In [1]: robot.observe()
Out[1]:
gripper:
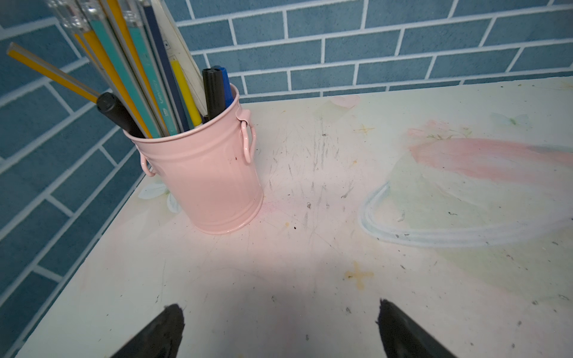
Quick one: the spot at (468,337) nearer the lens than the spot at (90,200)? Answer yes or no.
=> yes
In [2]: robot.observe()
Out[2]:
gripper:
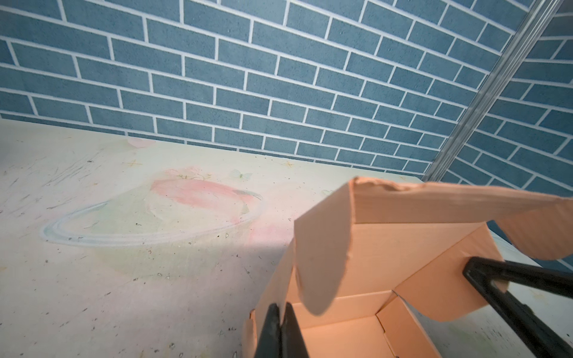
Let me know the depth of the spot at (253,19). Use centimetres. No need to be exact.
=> 39 cm
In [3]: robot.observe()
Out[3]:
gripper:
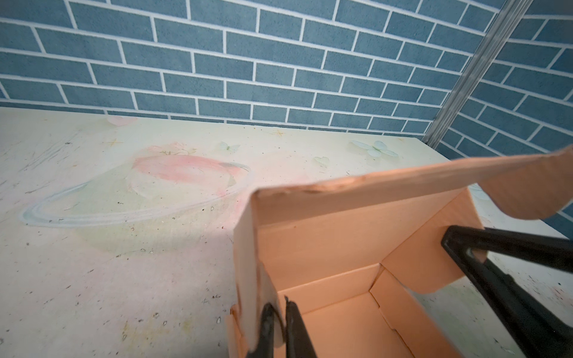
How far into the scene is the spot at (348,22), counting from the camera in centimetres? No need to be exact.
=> 44 cm
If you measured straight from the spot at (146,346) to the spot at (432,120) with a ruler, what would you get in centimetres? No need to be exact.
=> 87 cm
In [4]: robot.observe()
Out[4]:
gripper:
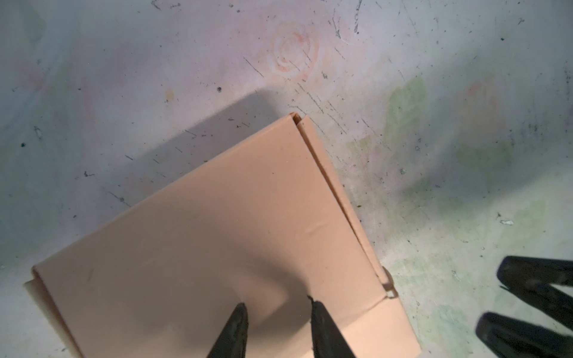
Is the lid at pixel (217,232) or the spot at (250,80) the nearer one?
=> the lid at pixel (217,232)
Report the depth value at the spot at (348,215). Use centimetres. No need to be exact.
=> 10 cm
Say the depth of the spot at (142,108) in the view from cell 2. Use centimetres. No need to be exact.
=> 42 cm
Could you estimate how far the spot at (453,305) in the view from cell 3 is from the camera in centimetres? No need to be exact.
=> 22 cm
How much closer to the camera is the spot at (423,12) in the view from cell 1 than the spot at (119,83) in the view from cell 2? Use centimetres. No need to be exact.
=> 9 cm
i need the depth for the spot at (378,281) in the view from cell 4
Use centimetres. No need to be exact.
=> 10 cm
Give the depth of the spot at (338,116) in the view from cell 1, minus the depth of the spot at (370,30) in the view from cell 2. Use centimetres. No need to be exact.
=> -11 cm
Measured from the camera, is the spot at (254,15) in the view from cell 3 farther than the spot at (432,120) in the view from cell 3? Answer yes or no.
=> no
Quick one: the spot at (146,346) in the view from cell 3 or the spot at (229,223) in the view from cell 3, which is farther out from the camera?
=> the spot at (229,223) in the view from cell 3
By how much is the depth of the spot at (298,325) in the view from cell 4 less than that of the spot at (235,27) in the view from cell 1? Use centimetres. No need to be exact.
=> 23 cm
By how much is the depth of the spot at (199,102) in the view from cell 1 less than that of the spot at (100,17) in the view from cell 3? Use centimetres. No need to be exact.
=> 18 cm
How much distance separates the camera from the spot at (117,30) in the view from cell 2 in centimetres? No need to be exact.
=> 35 cm
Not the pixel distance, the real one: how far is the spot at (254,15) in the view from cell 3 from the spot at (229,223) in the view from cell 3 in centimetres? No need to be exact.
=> 39 cm
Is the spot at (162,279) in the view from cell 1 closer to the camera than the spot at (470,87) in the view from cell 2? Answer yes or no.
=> yes
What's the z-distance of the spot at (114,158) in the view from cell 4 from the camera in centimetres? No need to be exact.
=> 13 cm
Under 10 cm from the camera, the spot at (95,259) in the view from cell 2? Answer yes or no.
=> no
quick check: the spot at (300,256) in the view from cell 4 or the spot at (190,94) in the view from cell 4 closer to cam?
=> the spot at (300,256) in the view from cell 4
